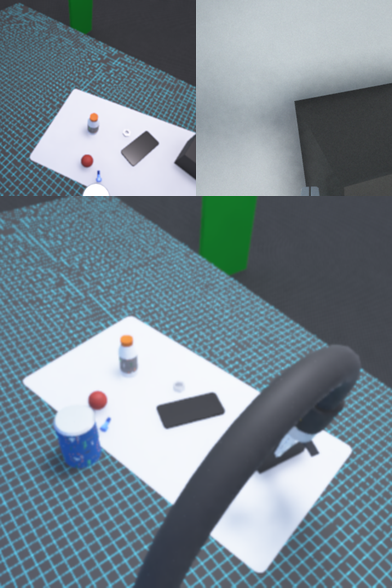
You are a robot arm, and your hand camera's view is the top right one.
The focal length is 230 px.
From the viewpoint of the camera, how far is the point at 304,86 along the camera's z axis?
0.153 meters

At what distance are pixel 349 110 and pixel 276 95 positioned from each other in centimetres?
4.9

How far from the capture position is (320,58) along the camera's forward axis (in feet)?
0.488

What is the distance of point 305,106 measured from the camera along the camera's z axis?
142 mm

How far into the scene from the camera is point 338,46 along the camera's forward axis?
0.486 feet

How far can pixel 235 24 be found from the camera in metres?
0.134

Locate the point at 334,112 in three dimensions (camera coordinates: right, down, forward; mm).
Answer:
(23, 8, 129)

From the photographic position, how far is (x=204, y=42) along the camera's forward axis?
134 millimetres

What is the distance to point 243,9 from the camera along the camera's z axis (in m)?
0.132

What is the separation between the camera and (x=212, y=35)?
0.437 feet

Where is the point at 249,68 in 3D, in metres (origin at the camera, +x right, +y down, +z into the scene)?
(-0.027, -0.018, 0.143)

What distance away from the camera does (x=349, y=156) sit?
8.9 centimetres

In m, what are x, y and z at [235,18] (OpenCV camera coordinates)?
(-0.032, -0.044, 0.133)
